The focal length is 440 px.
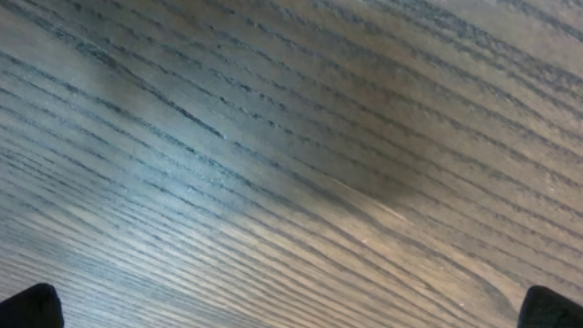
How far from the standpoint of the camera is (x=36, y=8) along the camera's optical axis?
98 millimetres

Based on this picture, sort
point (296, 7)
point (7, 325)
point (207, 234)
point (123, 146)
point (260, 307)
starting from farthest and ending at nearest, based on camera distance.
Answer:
point (260, 307), point (207, 234), point (123, 146), point (296, 7), point (7, 325)

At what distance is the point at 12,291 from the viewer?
157 millimetres

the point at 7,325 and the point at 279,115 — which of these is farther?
the point at 279,115

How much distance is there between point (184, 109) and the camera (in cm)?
11.5

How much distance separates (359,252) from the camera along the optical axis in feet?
0.50

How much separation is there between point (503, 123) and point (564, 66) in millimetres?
21

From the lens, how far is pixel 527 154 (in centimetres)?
12.9

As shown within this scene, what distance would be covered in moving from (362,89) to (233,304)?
99 mm

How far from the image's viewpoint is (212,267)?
6.01 inches

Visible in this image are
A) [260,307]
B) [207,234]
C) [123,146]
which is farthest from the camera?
[260,307]

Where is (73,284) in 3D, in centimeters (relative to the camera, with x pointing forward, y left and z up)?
(15.6, 7.9, -4.4)

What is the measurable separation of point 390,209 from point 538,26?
0.214 ft

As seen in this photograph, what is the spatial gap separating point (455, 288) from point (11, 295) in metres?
0.17

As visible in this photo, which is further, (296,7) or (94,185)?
(94,185)

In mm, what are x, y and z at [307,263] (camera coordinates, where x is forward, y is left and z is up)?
(153, -5, -35)

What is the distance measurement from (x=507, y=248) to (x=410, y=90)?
0.08 metres

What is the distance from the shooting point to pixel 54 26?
0.10 meters

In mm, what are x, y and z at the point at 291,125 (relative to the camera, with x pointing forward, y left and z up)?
(119, 0, 11)

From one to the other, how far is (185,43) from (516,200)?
0.11 m

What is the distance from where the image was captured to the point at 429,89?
0.376ft

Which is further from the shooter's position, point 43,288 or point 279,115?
point 279,115

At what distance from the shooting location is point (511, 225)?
5.76 inches
